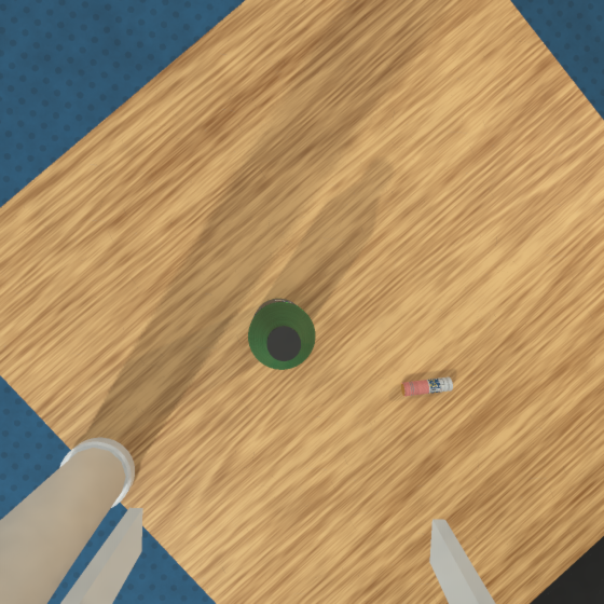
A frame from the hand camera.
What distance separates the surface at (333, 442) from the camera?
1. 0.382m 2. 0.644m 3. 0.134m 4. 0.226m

2

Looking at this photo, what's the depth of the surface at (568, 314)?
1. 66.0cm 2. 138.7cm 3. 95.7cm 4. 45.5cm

1

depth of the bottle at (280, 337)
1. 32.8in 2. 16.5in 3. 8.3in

2

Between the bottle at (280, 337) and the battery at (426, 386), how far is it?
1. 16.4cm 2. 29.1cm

2

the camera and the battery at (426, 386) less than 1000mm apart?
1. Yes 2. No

1

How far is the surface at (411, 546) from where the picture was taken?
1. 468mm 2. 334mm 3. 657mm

3

